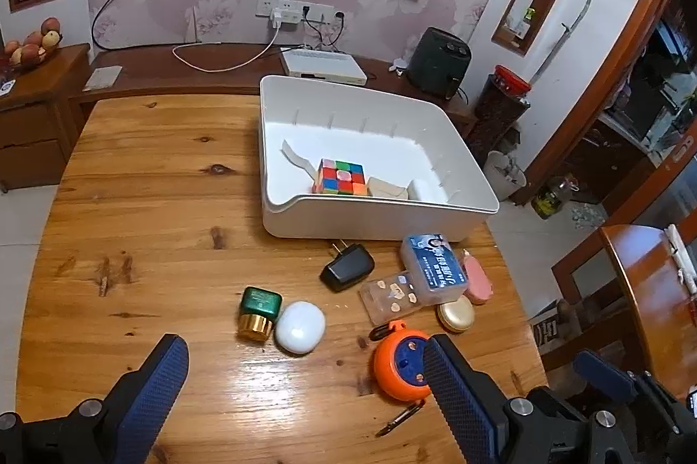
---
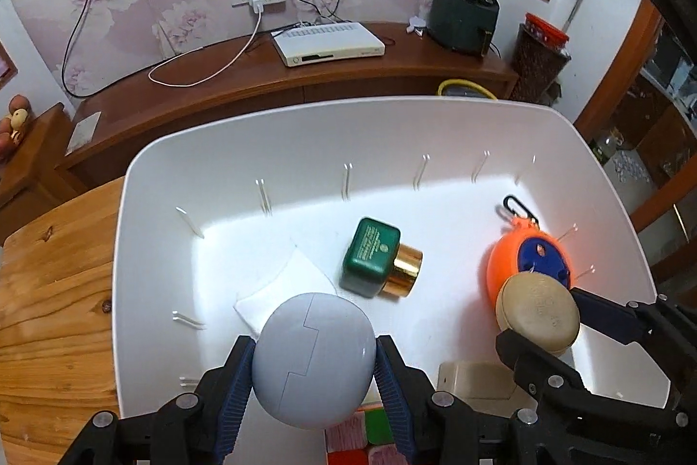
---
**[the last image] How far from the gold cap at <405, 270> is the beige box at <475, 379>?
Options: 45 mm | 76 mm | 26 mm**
76 mm

